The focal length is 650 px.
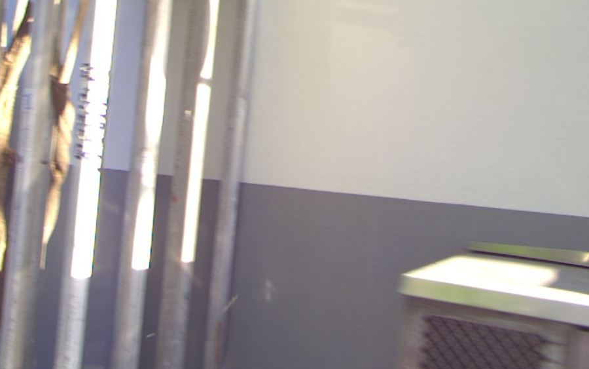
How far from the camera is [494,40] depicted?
7.94 ft

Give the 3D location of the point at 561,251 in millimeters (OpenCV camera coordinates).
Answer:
(914, 220, 2231)

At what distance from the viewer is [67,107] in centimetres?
253

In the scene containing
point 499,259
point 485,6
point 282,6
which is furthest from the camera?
point 282,6

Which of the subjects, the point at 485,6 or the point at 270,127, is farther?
the point at 270,127

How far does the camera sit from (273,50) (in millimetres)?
2846

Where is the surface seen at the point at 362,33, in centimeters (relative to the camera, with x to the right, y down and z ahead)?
(28, -60, 266)

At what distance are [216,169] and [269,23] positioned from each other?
2.21 ft

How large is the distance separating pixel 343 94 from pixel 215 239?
85cm

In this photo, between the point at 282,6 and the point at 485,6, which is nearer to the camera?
the point at 485,6

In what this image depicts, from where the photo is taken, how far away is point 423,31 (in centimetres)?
252

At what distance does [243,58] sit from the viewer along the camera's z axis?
2814 mm

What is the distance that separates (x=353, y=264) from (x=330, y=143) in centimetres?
49

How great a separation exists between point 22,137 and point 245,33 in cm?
106

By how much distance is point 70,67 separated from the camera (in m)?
2.43

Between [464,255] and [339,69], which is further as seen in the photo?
[339,69]

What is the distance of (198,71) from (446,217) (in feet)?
3.61

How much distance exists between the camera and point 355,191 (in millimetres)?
2629

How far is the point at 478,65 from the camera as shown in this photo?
2425mm

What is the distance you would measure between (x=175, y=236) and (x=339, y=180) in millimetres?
794

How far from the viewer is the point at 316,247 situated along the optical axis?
8.78 ft

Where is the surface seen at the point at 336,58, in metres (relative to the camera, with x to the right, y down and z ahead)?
(0.18, -0.51, 2.70)

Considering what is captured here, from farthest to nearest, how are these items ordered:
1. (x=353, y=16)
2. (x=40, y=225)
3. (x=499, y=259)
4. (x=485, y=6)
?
(x=40, y=225), (x=353, y=16), (x=485, y=6), (x=499, y=259)
